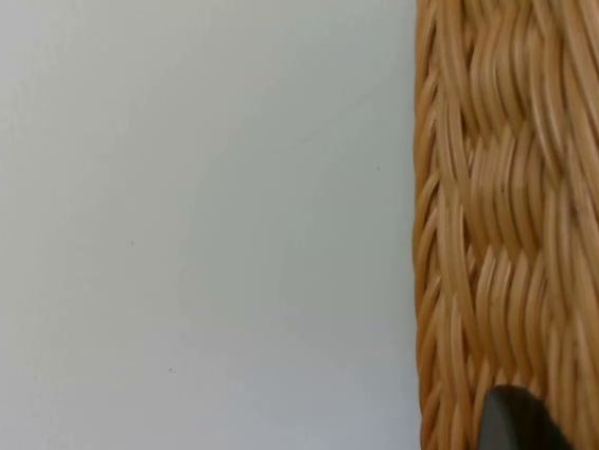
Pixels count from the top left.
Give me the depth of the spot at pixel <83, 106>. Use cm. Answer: Approximately 25 cm.
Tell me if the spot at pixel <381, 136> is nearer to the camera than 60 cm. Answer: Yes.
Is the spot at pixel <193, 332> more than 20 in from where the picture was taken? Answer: No.
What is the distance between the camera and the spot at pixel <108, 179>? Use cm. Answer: Approximately 25 cm.
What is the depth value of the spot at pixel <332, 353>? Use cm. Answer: Approximately 28 cm.
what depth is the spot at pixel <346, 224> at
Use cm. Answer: Approximately 29 cm.
